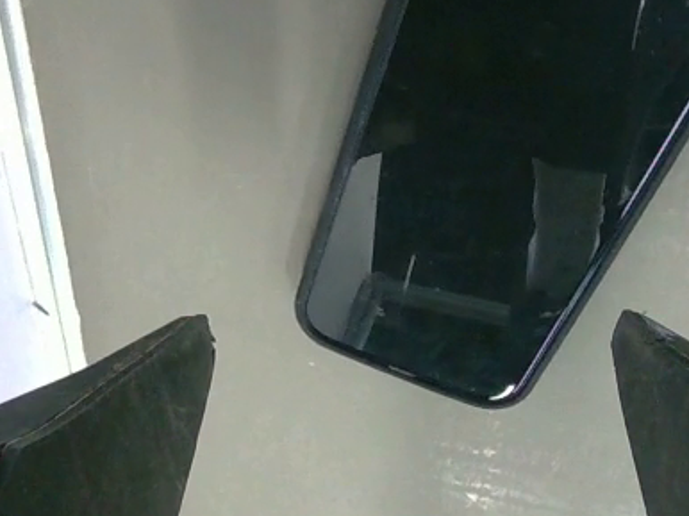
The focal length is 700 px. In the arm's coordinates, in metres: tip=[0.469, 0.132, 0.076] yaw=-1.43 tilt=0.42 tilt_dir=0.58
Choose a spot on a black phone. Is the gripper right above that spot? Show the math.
Black phone: pixel (539, 100)
Where the gripper would land: (441, 239)
Offset right in the picture ≈ 0.023 m
Offset up in the picture ≈ 0.040 m
Picture right, in the arm's axes = (cos(yaw), sin(yaw)) = (cos(-1.43), sin(-1.43)) = (0.140, -0.990)
Picture up, in the arm's axes = (-sin(yaw), cos(yaw)) = (0.990, 0.140)
Move = offset right * picture right + offset up * picture up = 0.023 * (0.140, -0.990) + 0.040 * (0.990, 0.140) = (0.043, -0.017) m
New position = tip + move = (0.469, 0.132) + (0.043, -0.017) = (0.512, 0.115) m
Distance to move = sqrt(0.043^2 + (-0.017)^2) = 0.046 m
Lined up (within 0.02 m)? 0.046 >= 0.02, so no
